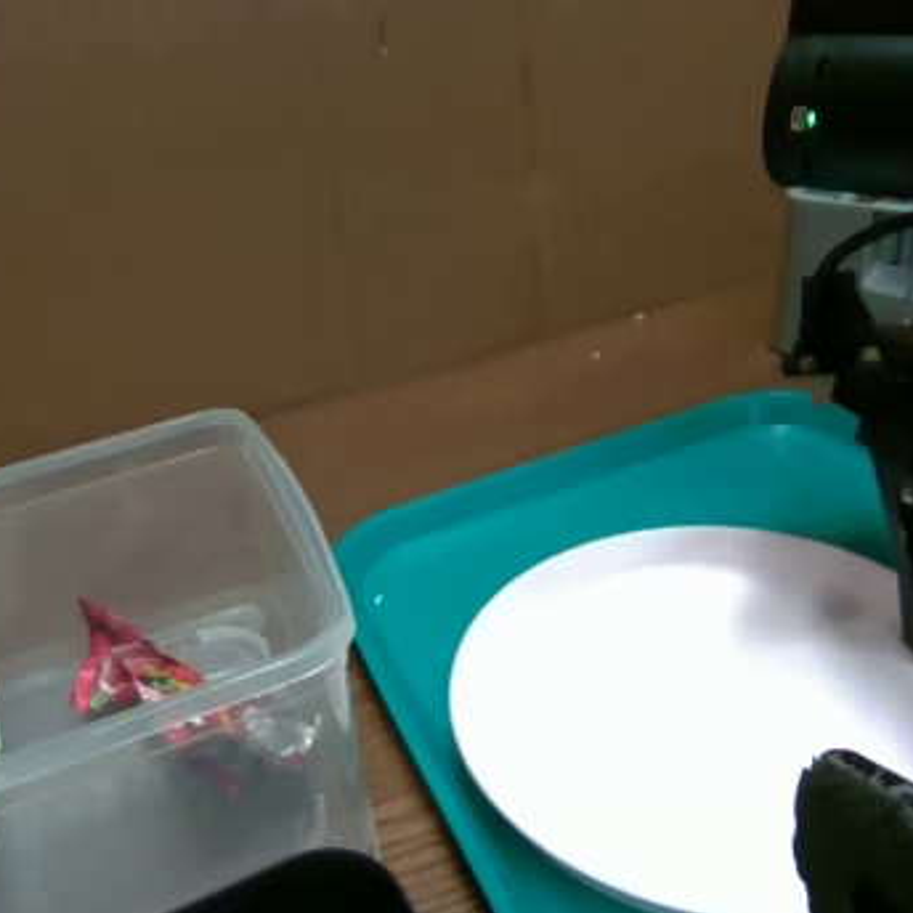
fingertip plane to the smaller white dish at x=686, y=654 - 20 cm
the smaller white dish lateral side vs the fingertips - right
